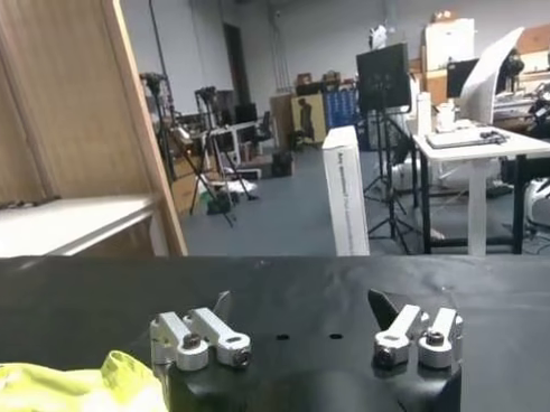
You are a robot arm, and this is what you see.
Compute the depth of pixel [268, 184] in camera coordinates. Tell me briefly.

16.2 feet.

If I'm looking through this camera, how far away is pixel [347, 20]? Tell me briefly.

Around 21.7 feet.

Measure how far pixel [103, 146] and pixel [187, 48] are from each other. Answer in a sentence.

They're about 17.0 feet apart.

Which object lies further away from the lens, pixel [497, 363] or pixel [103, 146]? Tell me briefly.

Pixel [103, 146], I'd say.

